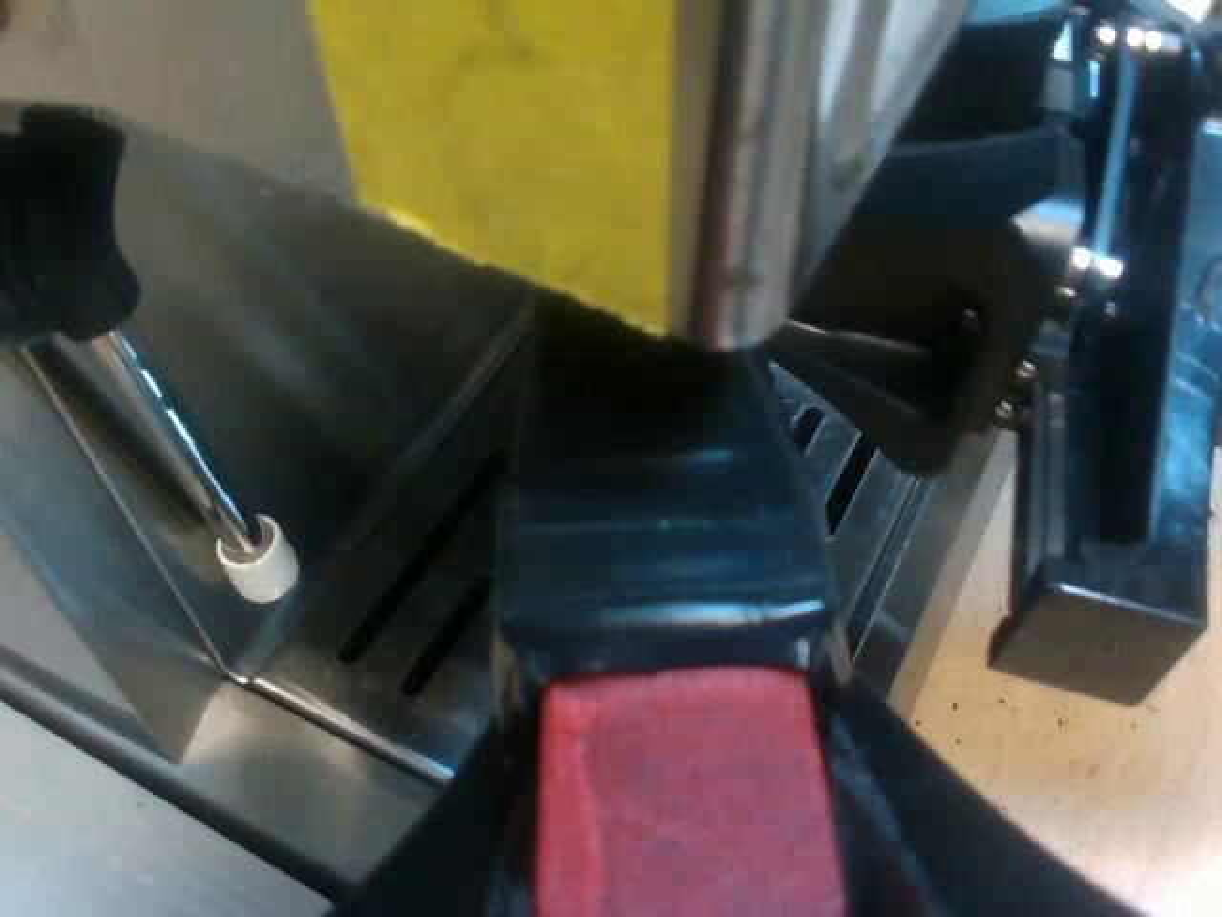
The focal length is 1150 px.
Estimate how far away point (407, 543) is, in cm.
26.6
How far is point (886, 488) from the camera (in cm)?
27.8
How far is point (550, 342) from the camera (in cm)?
9.9
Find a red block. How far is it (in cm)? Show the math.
Location: (684, 803)
Endpoints: (541, 791), (827, 791)
Apparent size = 827 - 541 = 286 px
Real size ≈ 1.9 cm
Distance = focal length * real size / apparent size = 1150 * 1.9 / 286 = 7.6 cm
